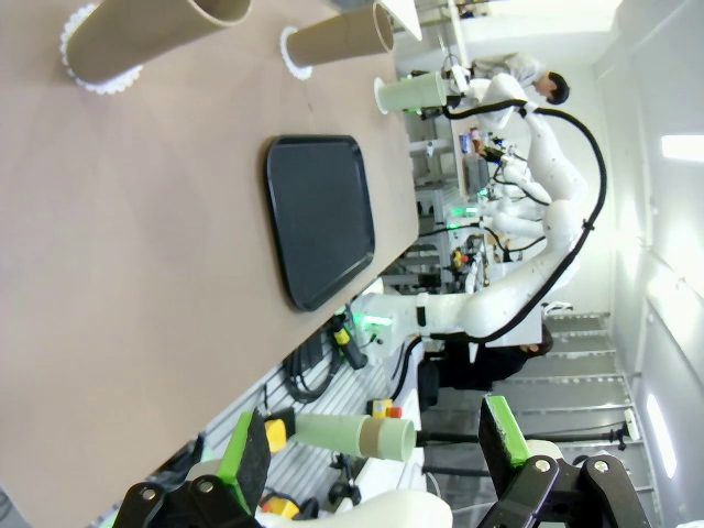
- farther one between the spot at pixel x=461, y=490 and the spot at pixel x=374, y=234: the spot at pixel x=461, y=490
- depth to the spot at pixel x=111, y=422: 29.8 centimetres
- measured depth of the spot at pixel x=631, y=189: 375.0 centimetres
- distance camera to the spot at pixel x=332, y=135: 68.1 centimetres
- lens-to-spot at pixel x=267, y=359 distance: 51.8 centimetres
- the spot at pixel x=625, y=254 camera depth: 410.6 centimetres
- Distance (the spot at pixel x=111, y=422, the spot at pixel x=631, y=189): 498.9 centimetres
